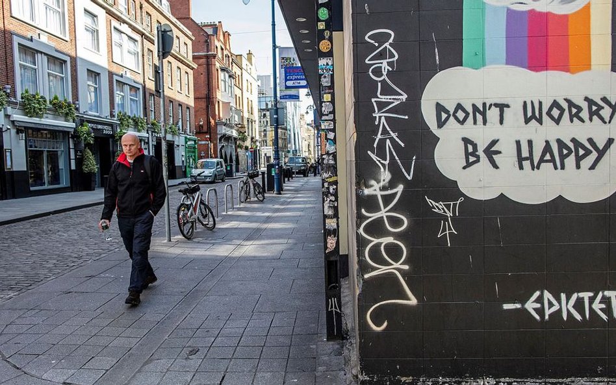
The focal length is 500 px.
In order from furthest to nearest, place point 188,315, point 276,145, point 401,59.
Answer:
point 276,145 → point 188,315 → point 401,59

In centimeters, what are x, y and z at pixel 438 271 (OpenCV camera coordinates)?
(83, 50, 315)

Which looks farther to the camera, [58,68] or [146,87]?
[146,87]

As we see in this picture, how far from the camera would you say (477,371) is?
10.4 feet

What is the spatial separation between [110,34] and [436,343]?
3025cm

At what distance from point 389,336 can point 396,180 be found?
39.7 inches

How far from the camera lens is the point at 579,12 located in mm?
2990

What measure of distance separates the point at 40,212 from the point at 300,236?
30.7ft

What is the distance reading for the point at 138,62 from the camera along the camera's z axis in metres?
33.6

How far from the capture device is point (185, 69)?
4338cm

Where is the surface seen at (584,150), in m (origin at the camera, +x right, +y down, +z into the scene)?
(1.71, -0.26, 3.06)

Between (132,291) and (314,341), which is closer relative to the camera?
(314,341)

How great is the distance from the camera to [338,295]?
3994mm

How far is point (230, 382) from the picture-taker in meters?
3.39

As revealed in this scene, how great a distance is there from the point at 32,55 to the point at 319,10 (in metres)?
22.0

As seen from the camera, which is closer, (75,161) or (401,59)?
(401,59)

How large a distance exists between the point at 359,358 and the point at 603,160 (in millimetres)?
1973

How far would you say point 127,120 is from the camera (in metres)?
29.6

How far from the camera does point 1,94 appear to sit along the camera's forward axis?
1770cm

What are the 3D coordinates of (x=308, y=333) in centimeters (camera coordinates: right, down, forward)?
(0, 122, 431)

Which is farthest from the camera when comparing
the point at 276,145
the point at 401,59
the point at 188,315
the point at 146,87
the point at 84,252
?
the point at 146,87

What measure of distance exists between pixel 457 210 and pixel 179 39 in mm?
42463

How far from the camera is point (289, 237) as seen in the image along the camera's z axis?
31.0 ft
